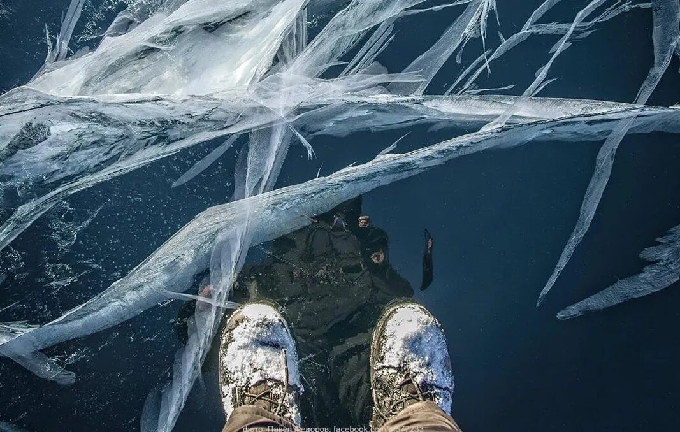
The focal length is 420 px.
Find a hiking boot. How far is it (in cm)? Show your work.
Position in the image: (260, 362)
Edge pixels: (247, 304), (272, 413)
Size in pixels = √((272 − 247)² + (413 − 304)²) = 112 px
Real size ≈ 16.5 cm
Depth = focal length × real size / size in pixels = 420 × 16.5 / 112 = 61.9 cm
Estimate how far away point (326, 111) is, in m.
0.617
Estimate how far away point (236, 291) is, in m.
0.652
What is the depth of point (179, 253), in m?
0.623
